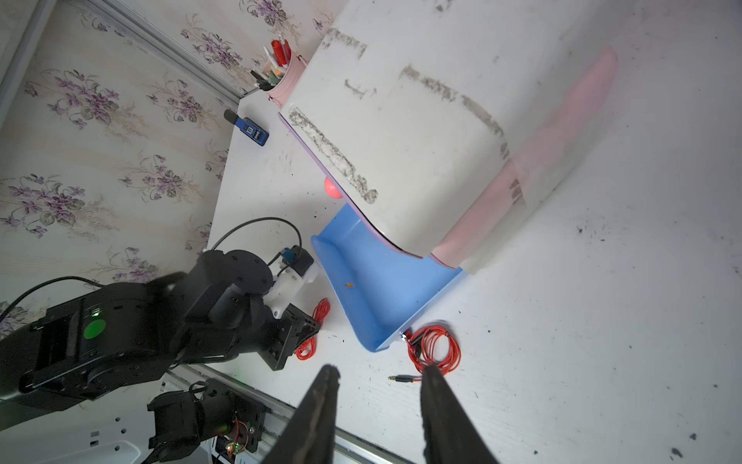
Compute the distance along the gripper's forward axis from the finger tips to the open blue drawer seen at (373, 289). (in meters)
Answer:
around 0.26 meters
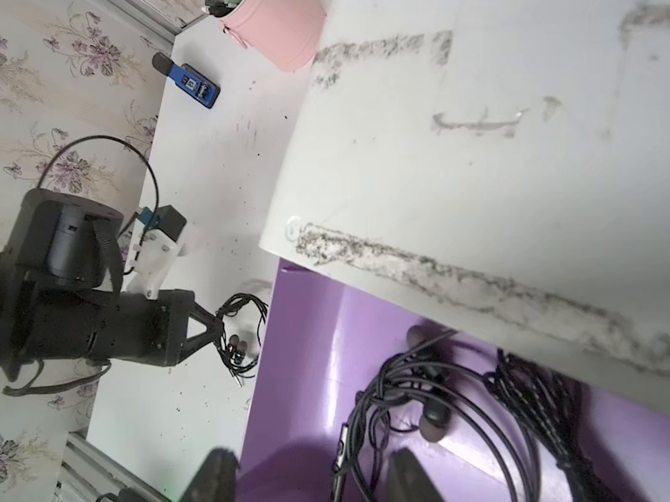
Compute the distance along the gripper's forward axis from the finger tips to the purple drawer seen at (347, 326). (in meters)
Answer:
around 0.12 meters
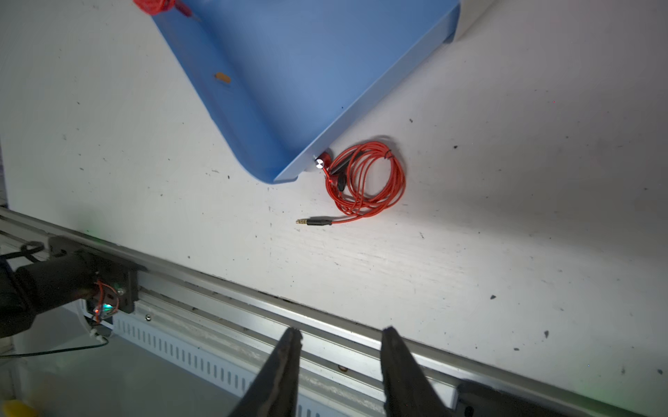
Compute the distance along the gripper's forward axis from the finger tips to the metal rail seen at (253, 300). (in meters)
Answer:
around 0.13 meters
